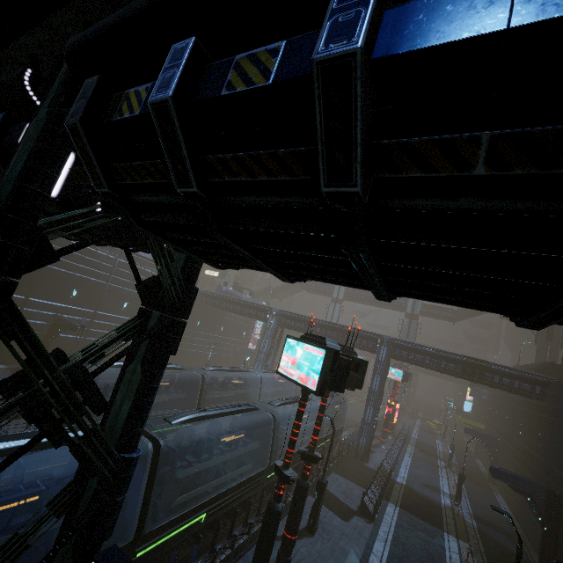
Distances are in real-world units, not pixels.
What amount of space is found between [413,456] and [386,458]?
30.5 ft

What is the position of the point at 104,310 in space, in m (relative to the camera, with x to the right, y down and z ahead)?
(-19.28, 3.21, 30.62)

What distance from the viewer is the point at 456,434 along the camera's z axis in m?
57.8

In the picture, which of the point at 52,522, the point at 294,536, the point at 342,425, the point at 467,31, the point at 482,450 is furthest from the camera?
the point at 482,450

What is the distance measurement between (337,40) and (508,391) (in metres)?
31.4

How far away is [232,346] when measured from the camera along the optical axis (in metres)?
50.5

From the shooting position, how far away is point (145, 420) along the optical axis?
4.91 m

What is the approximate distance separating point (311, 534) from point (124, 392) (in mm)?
15048

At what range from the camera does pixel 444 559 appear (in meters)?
15.8

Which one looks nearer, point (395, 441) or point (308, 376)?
point (308, 376)

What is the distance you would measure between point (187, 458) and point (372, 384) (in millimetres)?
21533

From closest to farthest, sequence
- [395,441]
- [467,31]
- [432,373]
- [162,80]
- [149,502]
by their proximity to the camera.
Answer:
[467,31] → [162,80] → [149,502] → [395,441] → [432,373]

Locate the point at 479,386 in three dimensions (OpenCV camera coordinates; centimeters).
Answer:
(3085, 1635, 4378)

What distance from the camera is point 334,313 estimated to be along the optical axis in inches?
2217

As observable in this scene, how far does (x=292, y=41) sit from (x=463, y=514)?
31.8m

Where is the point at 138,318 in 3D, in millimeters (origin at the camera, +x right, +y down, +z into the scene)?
(-2745, 718, 5406)

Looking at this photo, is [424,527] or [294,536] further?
[424,527]

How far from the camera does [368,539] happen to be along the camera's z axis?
50.8ft

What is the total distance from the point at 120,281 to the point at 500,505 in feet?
145

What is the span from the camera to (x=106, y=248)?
30.0 m

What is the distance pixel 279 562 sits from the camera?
10.8 meters

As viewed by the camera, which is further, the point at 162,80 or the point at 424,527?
the point at 424,527

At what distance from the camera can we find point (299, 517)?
1103cm
